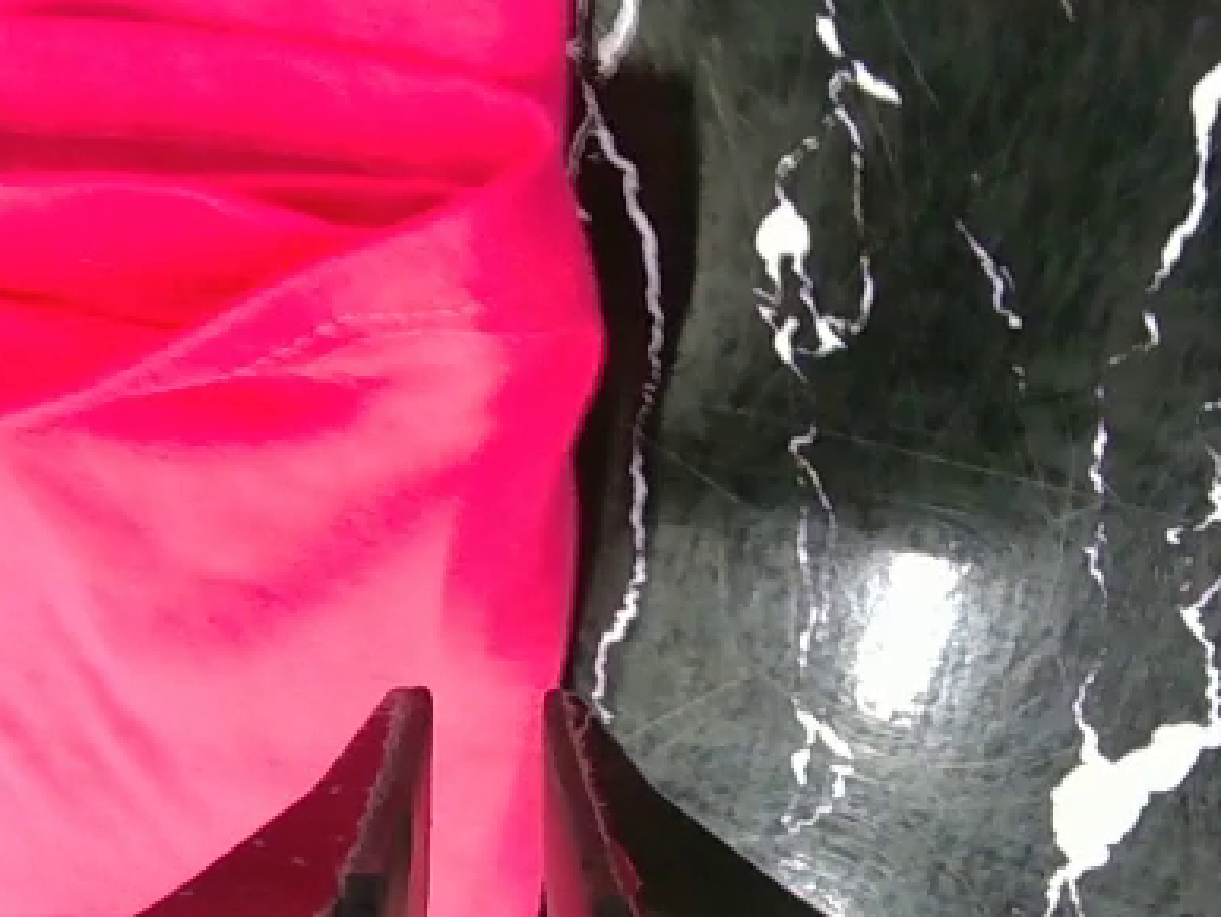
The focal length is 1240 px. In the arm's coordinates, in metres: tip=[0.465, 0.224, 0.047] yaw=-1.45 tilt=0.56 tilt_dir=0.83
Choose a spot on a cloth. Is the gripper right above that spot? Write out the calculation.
Cloth: pixel (36, 305)
Spot straight below the gripper: (534, 645)
Gap right in the picture ≈ -0.065 m
Gap up in the picture ≈ 0.042 m
Picture right, in the arm's axes = (cos(yaw), sin(yaw)) = (cos(-1.45), sin(-1.45)) = (0.121, -0.993)
Picture up, in the arm's axes = (-sin(yaw), cos(yaw)) = (0.993, 0.121)
Move = gap right · picture right + gap up · picture up = -0.065 · (0.121, -0.993) + 0.042 · (0.993, 0.121) = (0.034, 0.070) m
New position = tip + move = (0.465, 0.224) + (0.034, 0.070) = (0.499, 0.294) m
Length of the move = √(0.034² + 0.070²) = 0.078 m
Lined up (within 0.02 m)? 0.078 ≥ 0.02, so no
